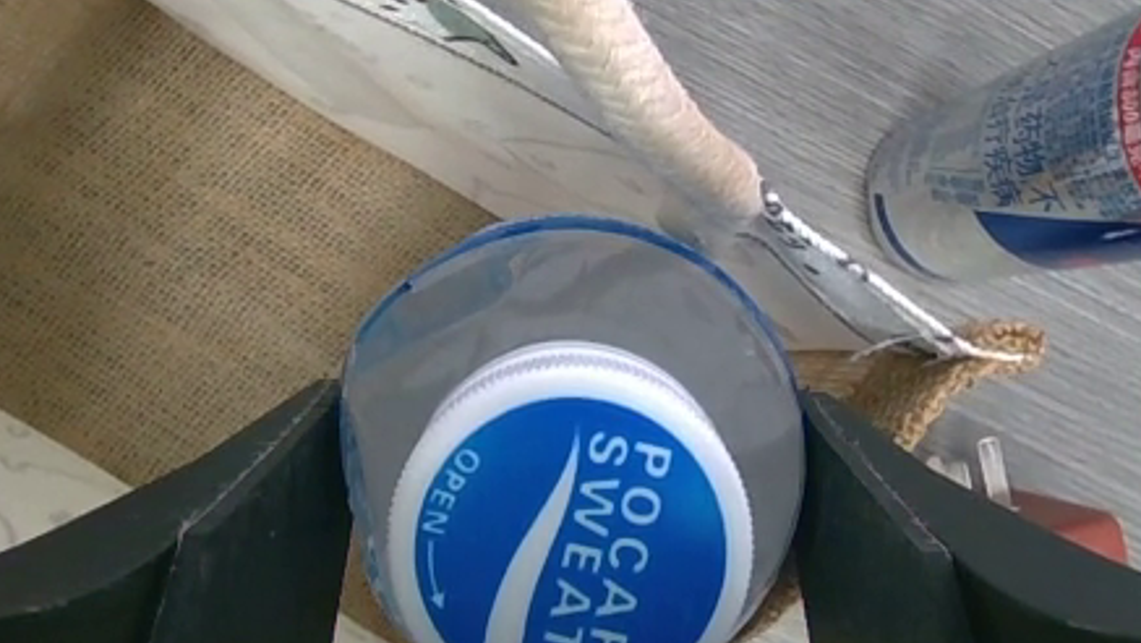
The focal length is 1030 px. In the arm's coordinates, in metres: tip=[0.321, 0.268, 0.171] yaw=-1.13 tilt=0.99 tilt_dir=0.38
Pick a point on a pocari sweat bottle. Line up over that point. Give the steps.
Pocari sweat bottle: at (575, 437)
Where the gripper would land: (574, 417)
Offset right in the image ≈ -0.004 m
Offset up in the image ≈ -0.001 m
Image right, in the arm's axes = (cos(yaw), sin(yaw)) = (cos(-1.13), sin(-1.13)) = (0.427, -0.904)
Image up, in the arm's axes = (-sin(yaw), cos(yaw)) = (0.904, 0.427)
Move = offset right × image right + offset up × image up = -0.004 × (0.427, -0.904) + (-0.001) × (0.904, 0.427) = (-0.003, 0.003) m
Goal = tip + move = (0.321, 0.268) + (-0.003, 0.003) = (0.318, 0.271) m
Length of the move = √((-0.003)² + 0.003²) = 0.004 m
Lined up to begin with (within 0.02 m)? 0.004 < 0.02, so yes
